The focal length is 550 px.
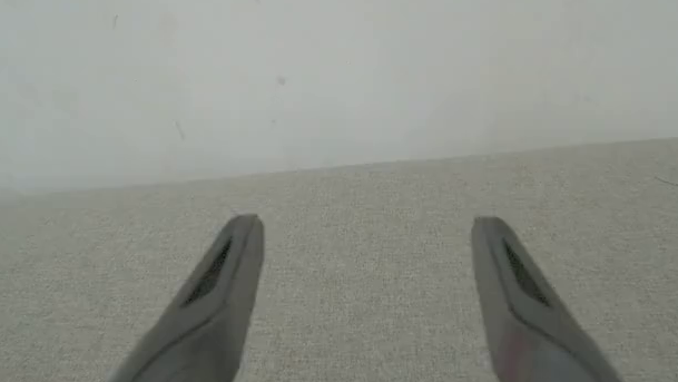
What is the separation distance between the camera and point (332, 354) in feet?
0.95

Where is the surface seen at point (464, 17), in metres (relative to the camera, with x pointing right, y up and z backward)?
(0.122, 0.167, -0.518)

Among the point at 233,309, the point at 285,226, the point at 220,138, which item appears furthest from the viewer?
the point at 220,138

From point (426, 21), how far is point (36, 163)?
0.48m

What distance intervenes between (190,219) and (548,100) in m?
0.37

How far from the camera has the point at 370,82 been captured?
56.8 centimetres

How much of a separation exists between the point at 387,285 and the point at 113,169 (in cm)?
45.0

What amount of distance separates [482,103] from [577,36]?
113 mm

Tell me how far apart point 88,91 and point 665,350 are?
579mm

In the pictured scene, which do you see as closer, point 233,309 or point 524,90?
point 233,309

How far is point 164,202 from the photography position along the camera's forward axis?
18.40 inches

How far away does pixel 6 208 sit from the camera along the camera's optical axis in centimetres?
50.3

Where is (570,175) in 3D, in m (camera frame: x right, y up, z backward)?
(0.182, 0.012, -0.422)

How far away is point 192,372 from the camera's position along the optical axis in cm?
7.6

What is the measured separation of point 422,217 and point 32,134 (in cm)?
48.7

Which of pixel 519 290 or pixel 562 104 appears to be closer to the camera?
pixel 519 290

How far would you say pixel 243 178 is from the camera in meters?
0.49

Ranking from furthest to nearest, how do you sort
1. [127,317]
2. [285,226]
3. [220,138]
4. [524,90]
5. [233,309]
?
[220,138] > [524,90] > [285,226] > [127,317] > [233,309]

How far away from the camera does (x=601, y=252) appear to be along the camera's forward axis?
33.5cm

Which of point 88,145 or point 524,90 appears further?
point 88,145

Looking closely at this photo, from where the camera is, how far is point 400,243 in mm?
366

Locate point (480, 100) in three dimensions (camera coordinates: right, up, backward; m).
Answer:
(0.149, 0.094, -0.567)

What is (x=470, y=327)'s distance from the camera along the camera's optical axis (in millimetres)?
294
